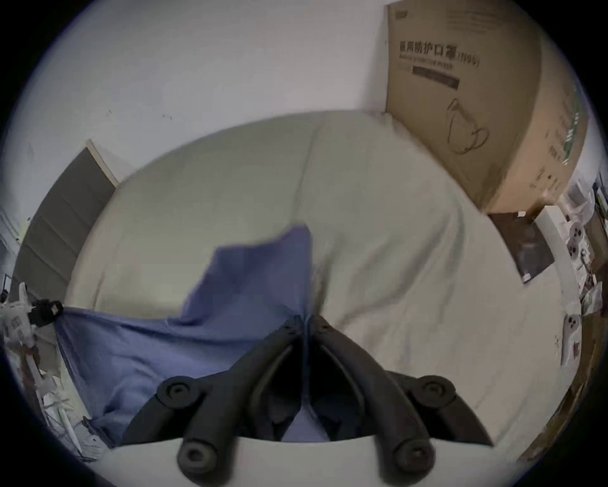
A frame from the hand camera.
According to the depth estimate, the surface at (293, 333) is 3 inches from the camera.
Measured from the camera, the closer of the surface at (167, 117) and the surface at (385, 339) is the surface at (385, 339).
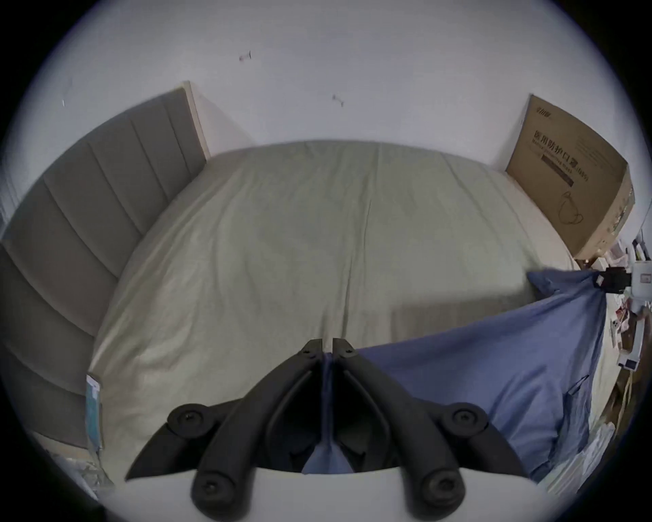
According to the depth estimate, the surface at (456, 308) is 10 inches from the camera.
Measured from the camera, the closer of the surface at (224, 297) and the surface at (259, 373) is the surface at (259, 373).
